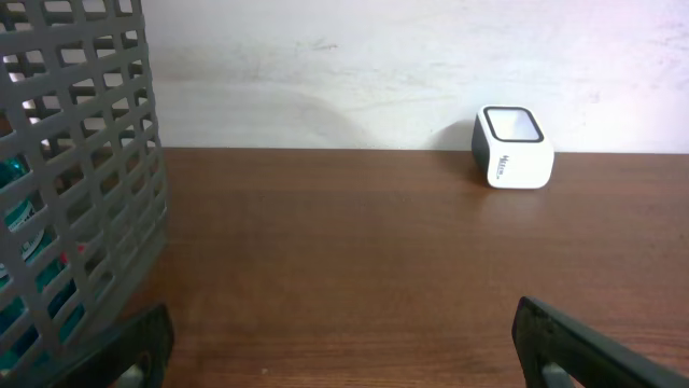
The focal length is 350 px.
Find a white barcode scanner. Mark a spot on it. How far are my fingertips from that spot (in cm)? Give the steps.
Where the fingertips would meet: at (341, 318), depth ≈ 9.5 cm
White barcode scanner: at (512, 150), depth ≈ 48.2 cm
Ahead = object depth − fingertip depth = 48.2 − 9.5 = 38.7 cm
Right of the fingertips ≈ 23.3 cm
Down from the fingertips ≈ -9.5 cm
Distance = √(ahead² + right² + down²) = √(38.7² + 23.3² + (-9.5)²) = 46.2 cm
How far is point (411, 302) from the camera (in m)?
0.322
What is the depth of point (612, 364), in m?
0.064
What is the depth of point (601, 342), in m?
0.071
